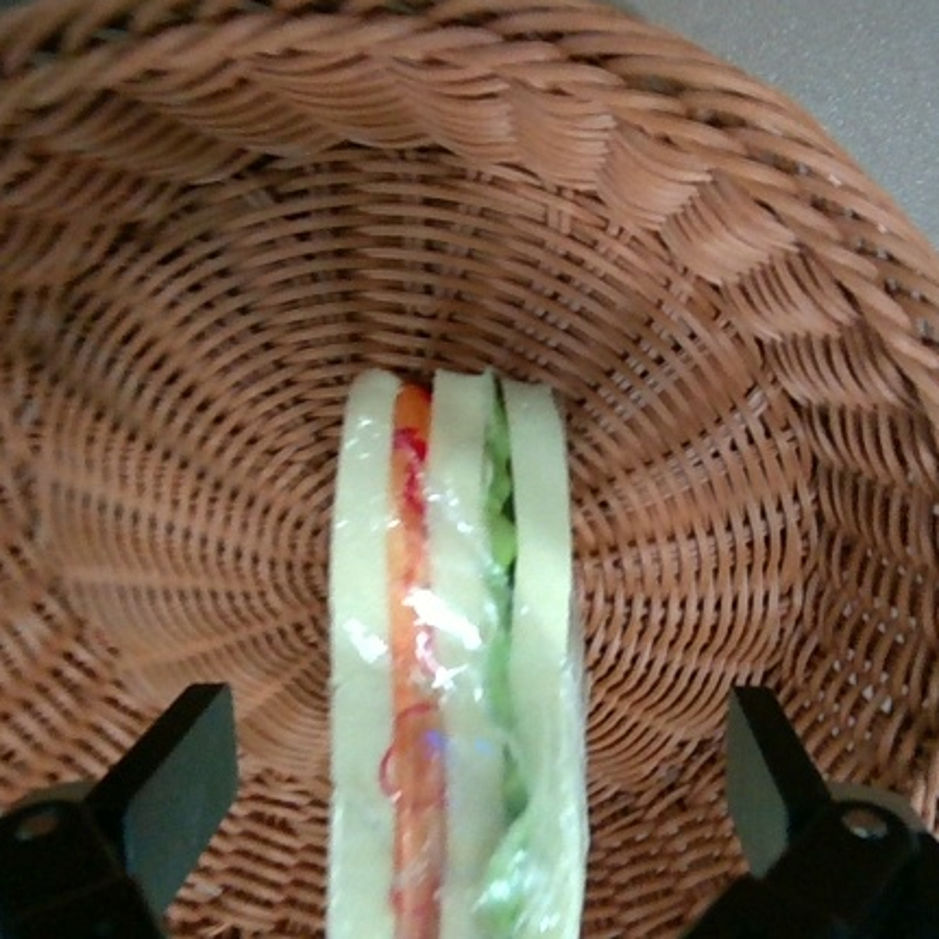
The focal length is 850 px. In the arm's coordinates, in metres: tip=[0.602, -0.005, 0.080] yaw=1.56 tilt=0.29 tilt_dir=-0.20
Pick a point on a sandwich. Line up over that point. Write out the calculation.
Sandwich: at (458, 656)
Going straight down, the gripper lands at: (490, 684)
Gap right in the image ≈ -0.006 m
Gap up in the image ≈ 0.004 m
Image right, in the arm's axes = (cos(yaw), sin(yaw)) = (cos(1.56), sin(1.56)) = (0.011, 1.000)
Image up, in the arm's axes = (-sin(yaw), cos(yaw)) = (-1.000, 0.011)
Move = gap right * image right + gap up * image up = -0.006 * (0.011, 1.000) + 0.004 * (-1.000, 0.011) = (-0.004, -0.006) m
Target = tip + move = (0.602, -0.005) + (-0.004, -0.006) = (0.598, -0.011) m
Length of the move = sqrt((-0.004)^2 + (-0.006)^2) = 0.007 m
Lined up before the move (within 0.02 m)? 0.007 < 0.02, so yes
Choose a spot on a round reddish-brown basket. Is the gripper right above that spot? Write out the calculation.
Round reddish-brown basket: at (765, 288)
Going straight down, the gripper lands at: (490, 684)
Gap right in the image ≈ 0.056 m
Gap up in the image ≈ 0.067 m
Image right, in the arm's axes = (cos(yaw), sin(yaw)) = (cos(1.56), sin(1.56)) = (0.011, 1.000)
Image up, in the arm's axes = (-sin(yaw), cos(yaw)) = (-1.000, 0.011)
Move = gap right * image right + gap up * image up = 0.056 * (0.011, 1.000) + 0.067 * (-1.000, 0.011) = (-0.066, 0.057) m
Target = tip + move = (0.602, -0.005) + (-0.066, 0.057) = (0.536, 0.052) m
Length of the move = sqrt((-0.066)^2 + 0.057^2) = 0.087 m
Lined up (within 0.02 m)? 0.087 >= 0.02, so no
